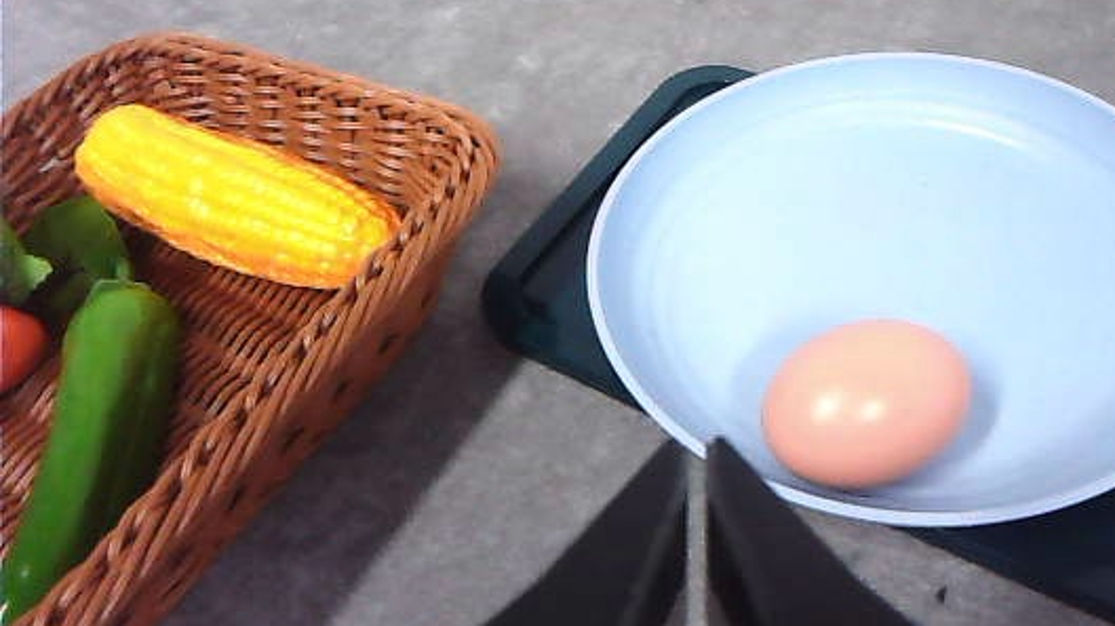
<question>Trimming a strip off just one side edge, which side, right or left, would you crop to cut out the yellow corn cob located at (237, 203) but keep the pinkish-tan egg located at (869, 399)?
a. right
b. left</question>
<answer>b</answer>
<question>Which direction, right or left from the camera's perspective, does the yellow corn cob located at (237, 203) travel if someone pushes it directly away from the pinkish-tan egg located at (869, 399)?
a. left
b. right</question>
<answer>a</answer>
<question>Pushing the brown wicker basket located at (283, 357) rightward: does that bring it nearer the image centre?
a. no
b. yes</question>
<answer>b</answer>
